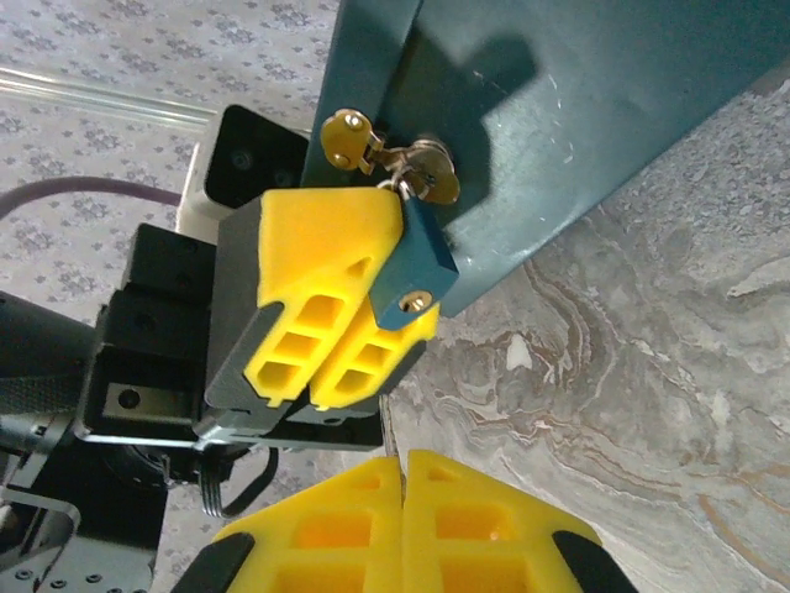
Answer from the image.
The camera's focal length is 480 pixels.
[request] Checking: how far is the padlock at pixel (417, 262) from the dark box at pixel (579, 99)? Answer in centimeters. Digits only.
[reply] 4.8
[request] Checking: how far is the brass key at pixel (431, 171) from the keyhole at pixel (417, 300)? Answer in centimeters. Digits only.
[reply] 3.5
[request] What's the minimum gripper opening that fits around the padlock at pixel (417, 262)? Answer in centimeters. Digits only.
[reply] 1.7
[request] Figure out the length of the padlock at pixel (417, 262). Answer in centimeters. Digits only.
[reply] 2.9
